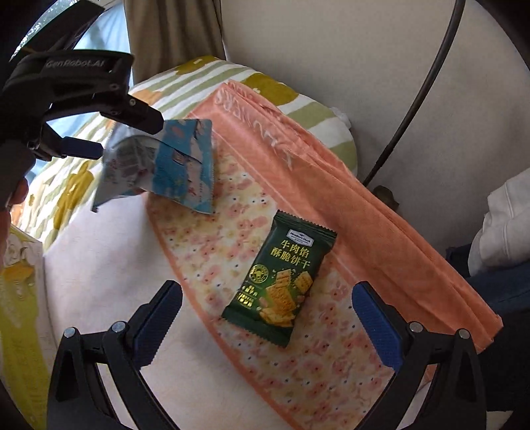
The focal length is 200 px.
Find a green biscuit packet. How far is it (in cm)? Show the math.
Location: (265, 305)
Edges: (252, 263), (308, 289)
Size in the image = sqrt((308 - 252)^2 + (289 - 263)^2) = 62 px
Real size: about 4.3 cm
Depth = focal length * real size / size in the image = 200 * 4.3 / 62 = 13.9 cm
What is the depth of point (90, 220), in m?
0.18
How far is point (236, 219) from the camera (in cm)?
16.6
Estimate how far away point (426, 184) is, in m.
0.47
